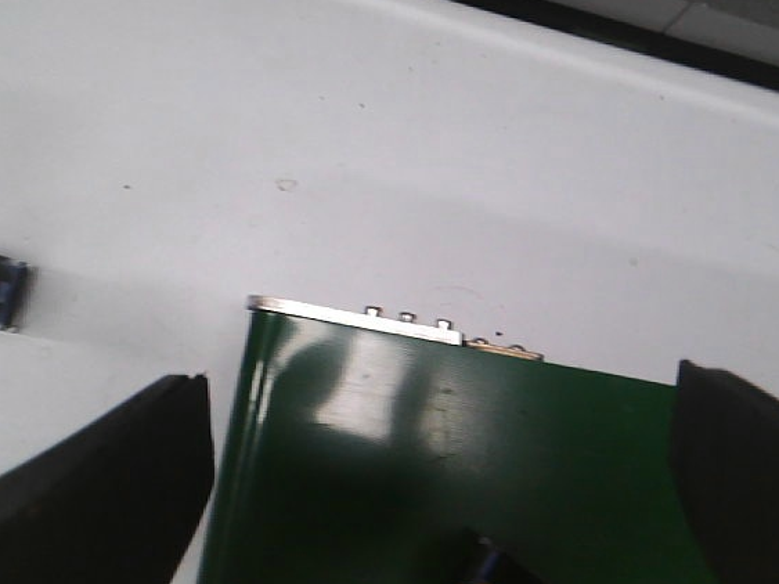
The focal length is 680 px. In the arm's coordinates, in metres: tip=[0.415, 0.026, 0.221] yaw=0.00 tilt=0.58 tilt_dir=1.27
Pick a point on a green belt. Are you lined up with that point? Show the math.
Green belt: pixel (579, 471)
Spot straight below the gripper: (356, 424)
Offset right in the image ≈ 0.085 m
Offset up in the image ≈ -0.016 m
Image right, in the arm's axes = (cos(yaw), sin(yaw)) = (cos(0.00), sin(0.00)) = (1.000, 0.000)
Image up, in the arm's axes = (-sin(yaw), cos(yaw)) = (0.000, 1.000)
Move = offset right * image right + offset up * image up = 0.085 * (1.000, 0.000) + (-0.016) * (0.000, 1.000) = (0.085, -0.016) m
Goal = tip + move = (0.415, 0.026) + (0.085, -0.016) = (0.500, 0.010) m
Distance to move = sqrt(0.085^2 + (-0.016)^2) = 0.086 m
Lined up (within 0.02 m)? 0.086 >= 0.02, so no
